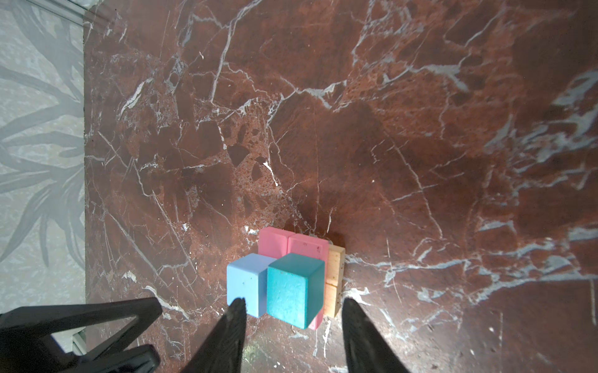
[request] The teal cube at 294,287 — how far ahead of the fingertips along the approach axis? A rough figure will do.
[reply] approx. 1in
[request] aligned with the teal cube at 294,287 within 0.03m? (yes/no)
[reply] yes
